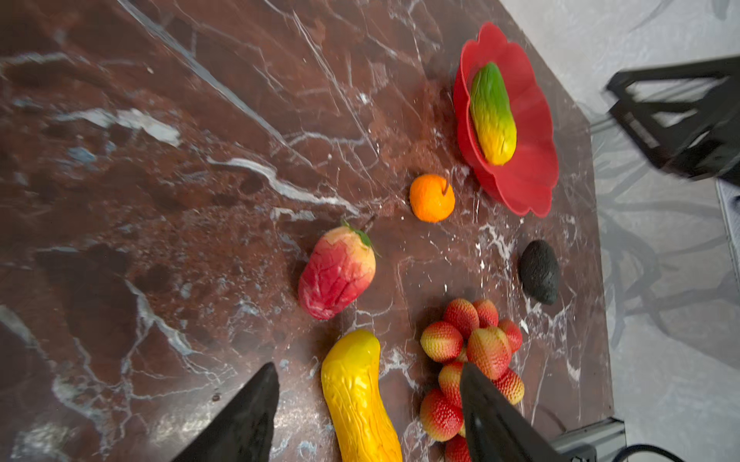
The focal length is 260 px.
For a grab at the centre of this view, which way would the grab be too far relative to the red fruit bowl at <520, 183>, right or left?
left
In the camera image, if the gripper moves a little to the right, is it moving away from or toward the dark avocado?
toward
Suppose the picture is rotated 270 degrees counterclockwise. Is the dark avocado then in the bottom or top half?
bottom
